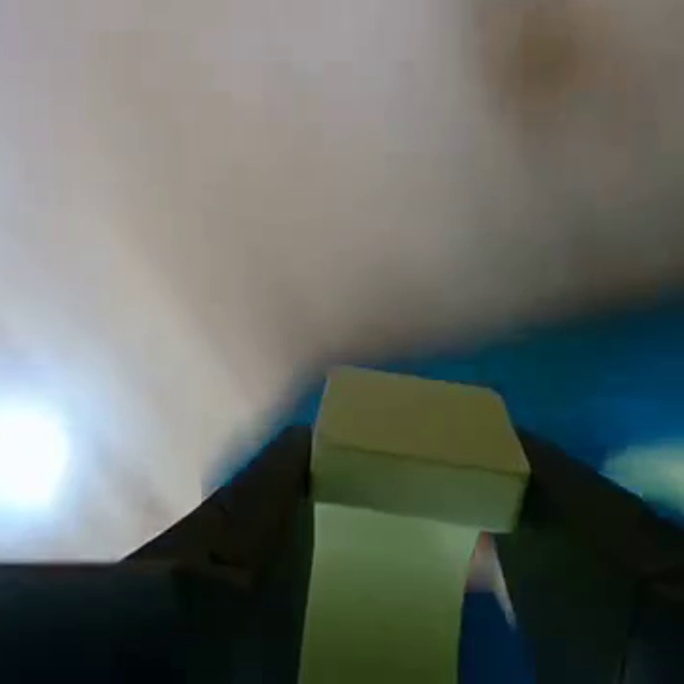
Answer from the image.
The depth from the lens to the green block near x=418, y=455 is 3 in.
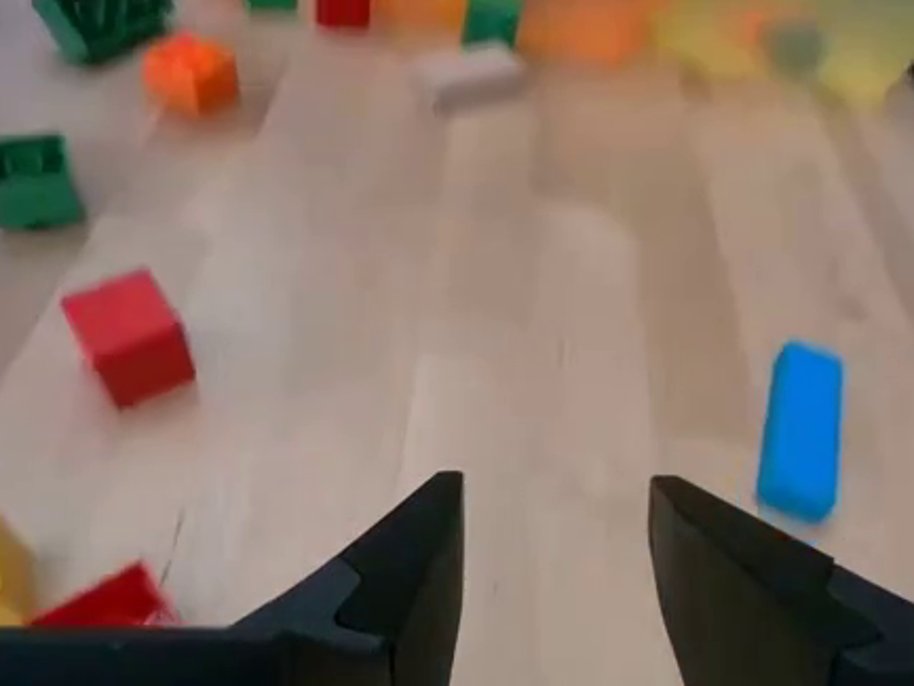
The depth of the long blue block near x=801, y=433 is 10 in.
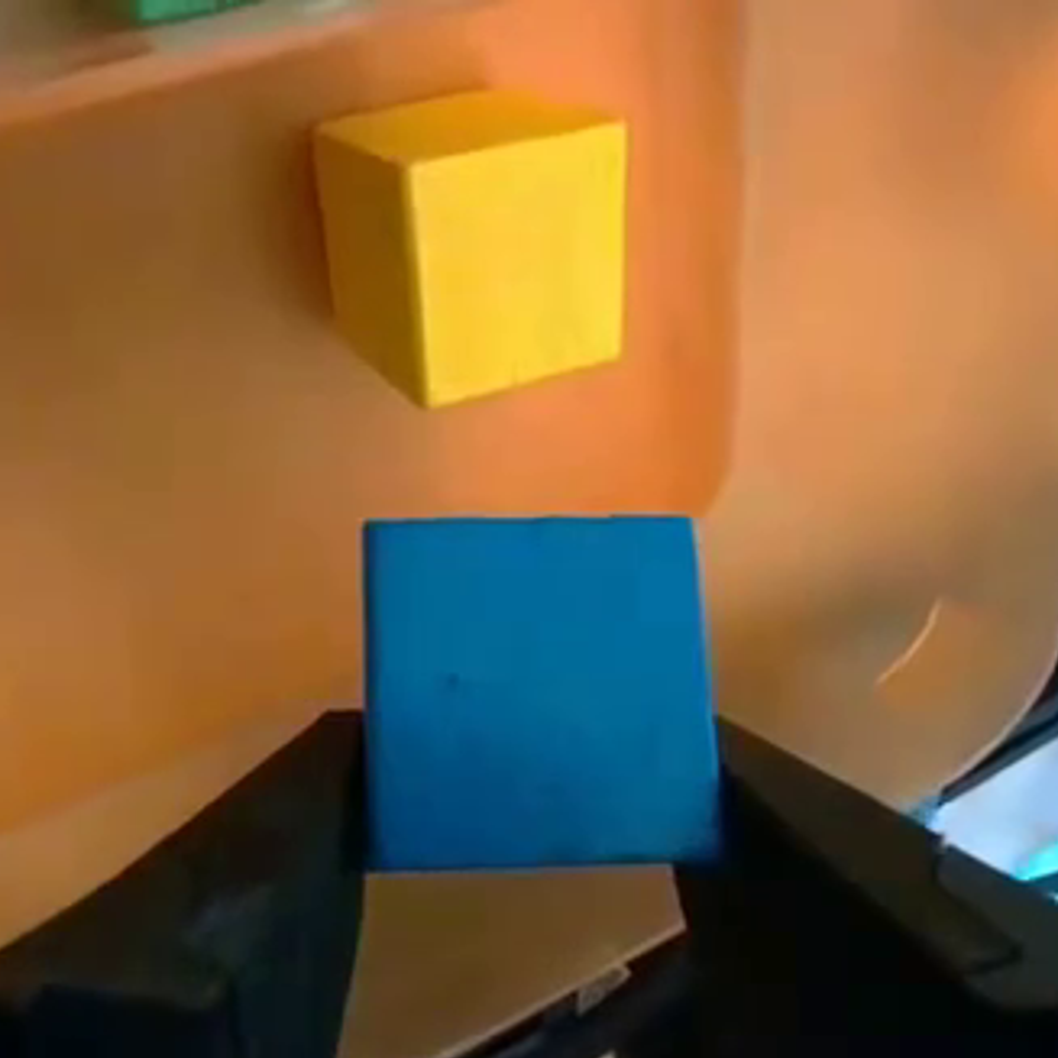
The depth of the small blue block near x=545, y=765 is 3 in.
